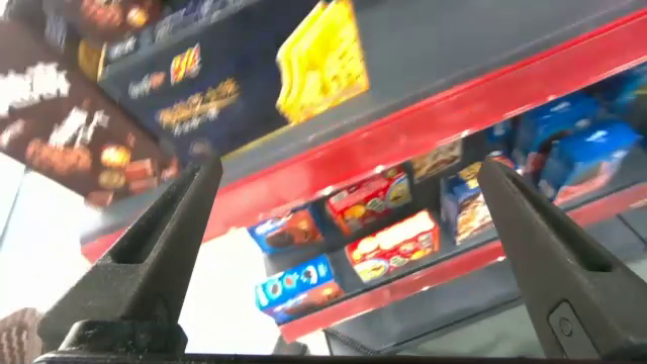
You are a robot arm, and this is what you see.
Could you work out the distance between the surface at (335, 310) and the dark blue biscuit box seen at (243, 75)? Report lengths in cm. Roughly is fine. 48 centimetres
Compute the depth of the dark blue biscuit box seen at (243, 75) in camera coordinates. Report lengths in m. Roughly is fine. 0.22 metres
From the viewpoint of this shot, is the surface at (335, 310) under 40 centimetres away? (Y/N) N
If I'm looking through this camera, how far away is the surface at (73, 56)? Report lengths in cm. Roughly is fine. 19 centimetres
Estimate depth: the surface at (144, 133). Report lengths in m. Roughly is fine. 0.23 metres
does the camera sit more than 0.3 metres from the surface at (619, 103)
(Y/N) Y
